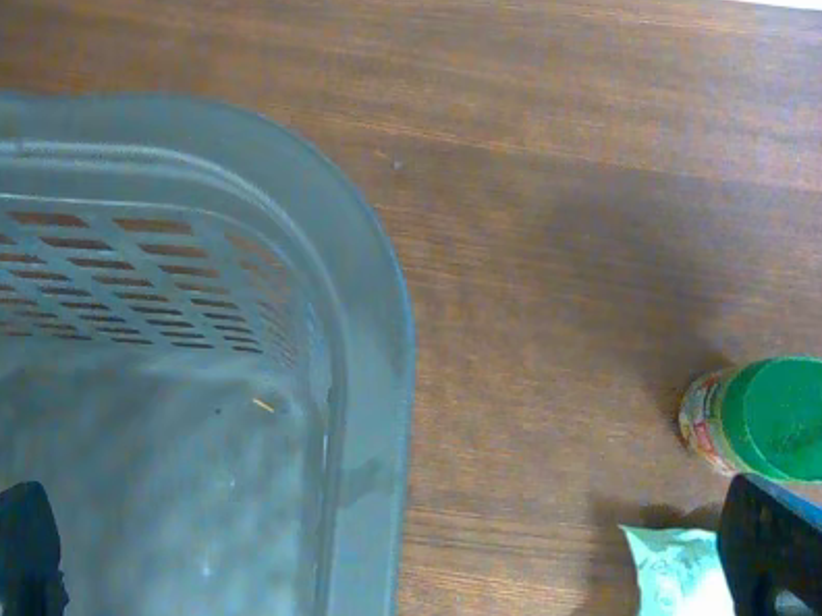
The side offset from the fingertips to the grey basket near x=1, y=247 works out to 14.9 cm to the left.
The fingertips would draw even with the grey basket near x=1, y=247 after a forward move of 16.4 cm.
